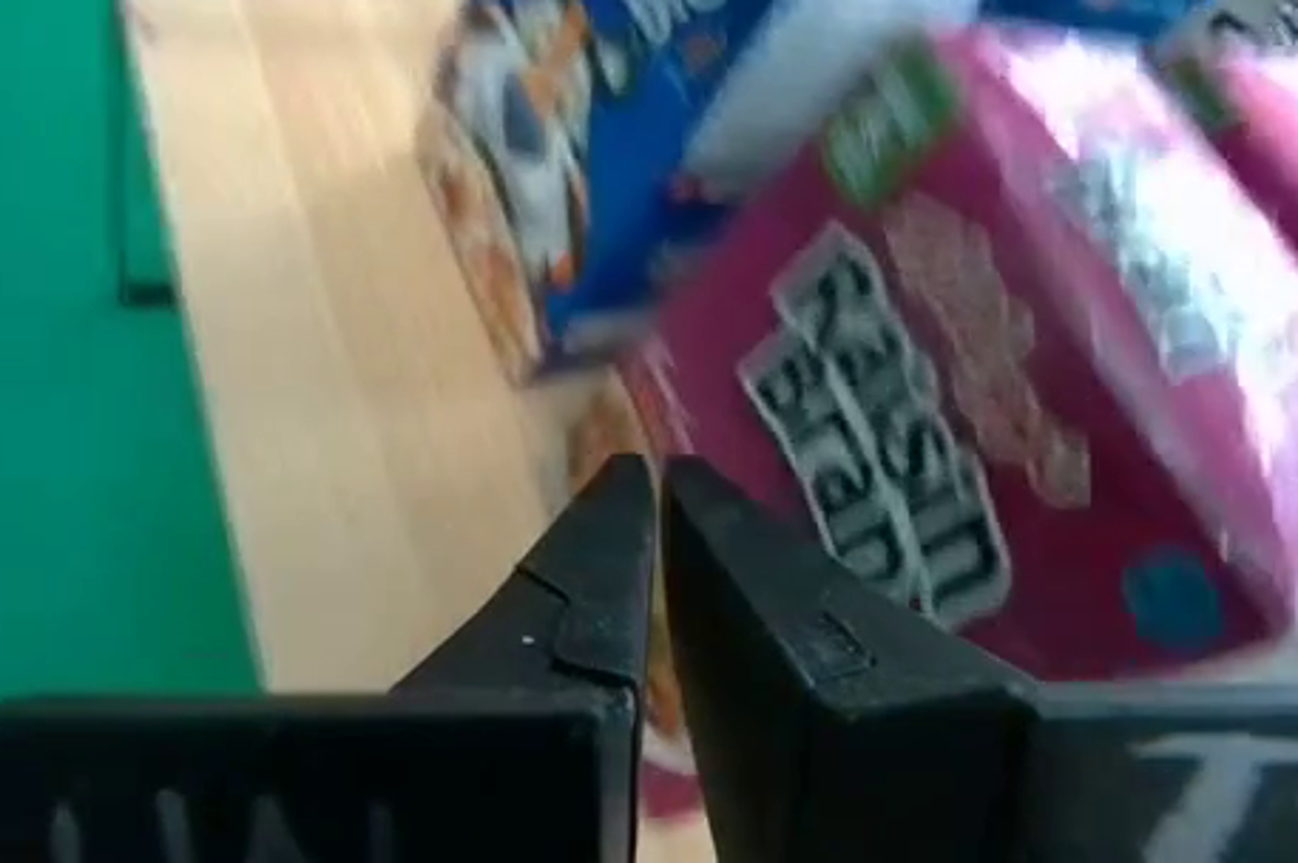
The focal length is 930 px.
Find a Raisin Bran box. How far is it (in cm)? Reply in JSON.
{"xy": [1004, 353], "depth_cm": 10.0}
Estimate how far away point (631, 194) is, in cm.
15.6
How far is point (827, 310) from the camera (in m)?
0.120
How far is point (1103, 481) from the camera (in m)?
0.092
